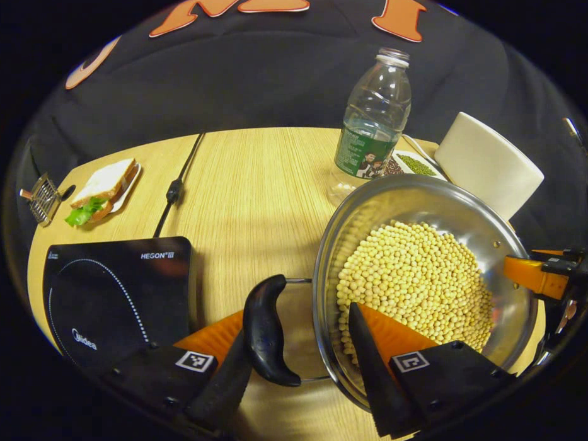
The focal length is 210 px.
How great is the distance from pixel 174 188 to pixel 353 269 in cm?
23.4

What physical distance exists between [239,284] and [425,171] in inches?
13.66

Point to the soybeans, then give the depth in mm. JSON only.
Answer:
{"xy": [417, 283], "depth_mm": 156}

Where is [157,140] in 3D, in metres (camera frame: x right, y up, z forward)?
(-0.354, 0.231, 0.382)

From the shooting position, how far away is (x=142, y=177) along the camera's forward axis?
10.68 inches

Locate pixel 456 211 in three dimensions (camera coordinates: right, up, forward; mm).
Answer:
(188, 12, 174)

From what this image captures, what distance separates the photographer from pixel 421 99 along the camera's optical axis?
1.107 feet

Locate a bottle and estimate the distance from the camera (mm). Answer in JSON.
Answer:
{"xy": [374, 122], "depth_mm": 146}

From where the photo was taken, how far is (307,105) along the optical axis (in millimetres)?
376

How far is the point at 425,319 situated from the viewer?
5.19 inches

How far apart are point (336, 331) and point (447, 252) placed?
0.160 m

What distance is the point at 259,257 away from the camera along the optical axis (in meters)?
0.190

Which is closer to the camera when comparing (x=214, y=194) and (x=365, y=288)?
(x=365, y=288)

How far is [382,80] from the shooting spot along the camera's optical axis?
117mm

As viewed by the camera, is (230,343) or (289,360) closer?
(230,343)

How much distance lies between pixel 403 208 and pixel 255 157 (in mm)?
238

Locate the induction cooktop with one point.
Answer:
(115, 295)

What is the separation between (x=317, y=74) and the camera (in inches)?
12.18

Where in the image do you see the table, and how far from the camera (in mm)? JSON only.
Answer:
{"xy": [253, 182], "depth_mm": 263}

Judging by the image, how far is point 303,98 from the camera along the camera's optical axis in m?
0.361

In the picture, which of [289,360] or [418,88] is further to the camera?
[418,88]
